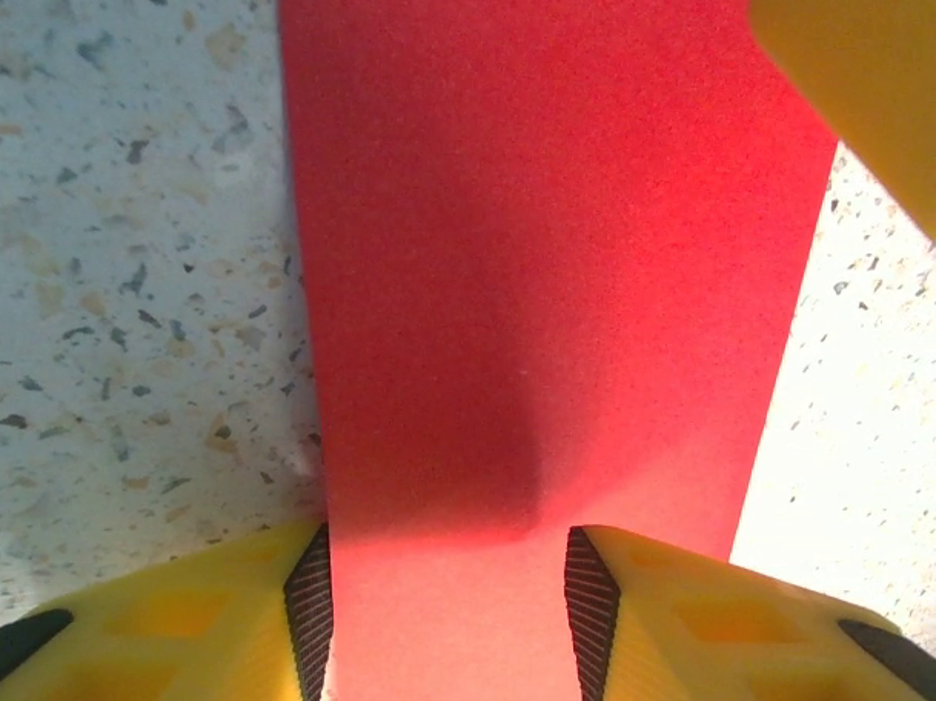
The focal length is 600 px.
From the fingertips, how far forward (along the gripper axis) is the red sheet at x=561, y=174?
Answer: The gripper's remaining advance to be level with the red sheet at x=561, y=174 is 0.7in.
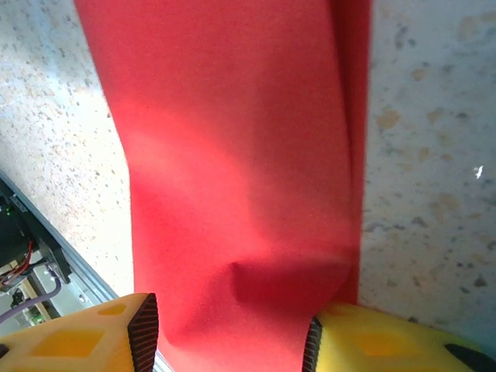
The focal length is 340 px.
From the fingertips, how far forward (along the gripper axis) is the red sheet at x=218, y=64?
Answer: The gripper's remaining advance to be level with the red sheet at x=218, y=64 is 0.5in.
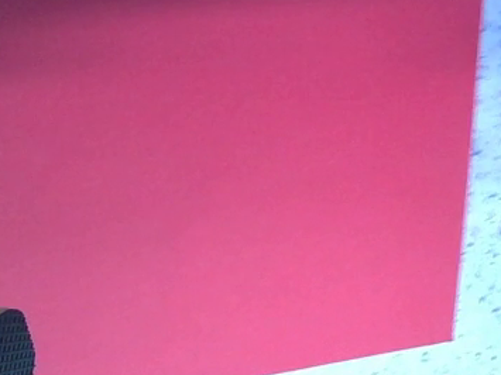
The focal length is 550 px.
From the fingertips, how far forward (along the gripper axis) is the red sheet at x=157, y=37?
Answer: The gripper's remaining advance to be level with the red sheet at x=157, y=37 is 3.4in.
